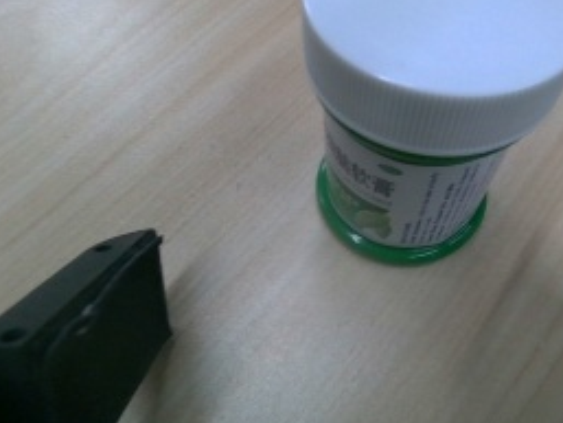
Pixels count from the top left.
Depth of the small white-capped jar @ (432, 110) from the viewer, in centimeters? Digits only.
6.0
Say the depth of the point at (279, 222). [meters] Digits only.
0.111
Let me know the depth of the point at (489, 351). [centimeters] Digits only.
9.2
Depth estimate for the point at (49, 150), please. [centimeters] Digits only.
12.8
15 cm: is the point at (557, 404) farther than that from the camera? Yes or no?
no
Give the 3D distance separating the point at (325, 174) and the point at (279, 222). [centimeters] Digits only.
1.5
